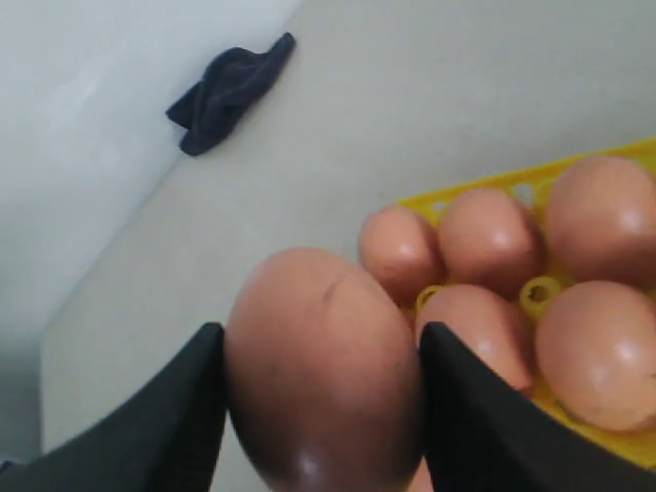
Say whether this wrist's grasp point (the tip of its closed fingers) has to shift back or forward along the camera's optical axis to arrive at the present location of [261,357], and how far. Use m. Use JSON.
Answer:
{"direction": "back", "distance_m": 0.025}

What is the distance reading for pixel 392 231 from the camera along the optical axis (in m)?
0.242

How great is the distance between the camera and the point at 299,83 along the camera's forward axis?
1.984 ft

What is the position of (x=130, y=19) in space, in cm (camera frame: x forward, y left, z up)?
(65.8, 25.2, 26.5)

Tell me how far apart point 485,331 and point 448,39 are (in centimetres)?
32.4

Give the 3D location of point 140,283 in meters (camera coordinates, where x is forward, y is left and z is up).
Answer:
(0.585, 0.214, -0.068)

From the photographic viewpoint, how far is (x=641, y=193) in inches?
6.90

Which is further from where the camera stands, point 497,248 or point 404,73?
point 404,73

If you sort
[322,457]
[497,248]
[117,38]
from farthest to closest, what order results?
[117,38] > [497,248] > [322,457]

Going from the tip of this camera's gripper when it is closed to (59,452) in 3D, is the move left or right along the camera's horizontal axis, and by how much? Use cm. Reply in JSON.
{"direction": "left", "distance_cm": 3.6}

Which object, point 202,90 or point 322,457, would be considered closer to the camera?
point 322,457

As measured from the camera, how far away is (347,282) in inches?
4.08

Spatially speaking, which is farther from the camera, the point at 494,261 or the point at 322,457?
the point at 494,261

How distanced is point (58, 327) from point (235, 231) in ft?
1.134

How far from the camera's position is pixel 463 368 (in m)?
0.093

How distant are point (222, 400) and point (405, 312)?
0.143 metres

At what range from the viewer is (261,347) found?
96 millimetres

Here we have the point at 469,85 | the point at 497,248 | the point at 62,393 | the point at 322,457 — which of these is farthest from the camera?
the point at 62,393

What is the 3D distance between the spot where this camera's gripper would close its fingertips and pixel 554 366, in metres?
0.086

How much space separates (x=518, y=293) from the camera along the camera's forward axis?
8.39 inches

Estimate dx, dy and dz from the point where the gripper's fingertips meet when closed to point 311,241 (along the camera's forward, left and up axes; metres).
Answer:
(0.288, 0.012, 0.018)

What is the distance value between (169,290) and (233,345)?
45.1 centimetres

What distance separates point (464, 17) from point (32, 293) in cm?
64.8

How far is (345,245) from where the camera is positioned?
37.5cm

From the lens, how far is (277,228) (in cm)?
45.5

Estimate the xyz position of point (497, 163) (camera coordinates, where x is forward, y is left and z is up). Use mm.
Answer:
(319, -108, 39)

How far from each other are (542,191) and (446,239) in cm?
4.7
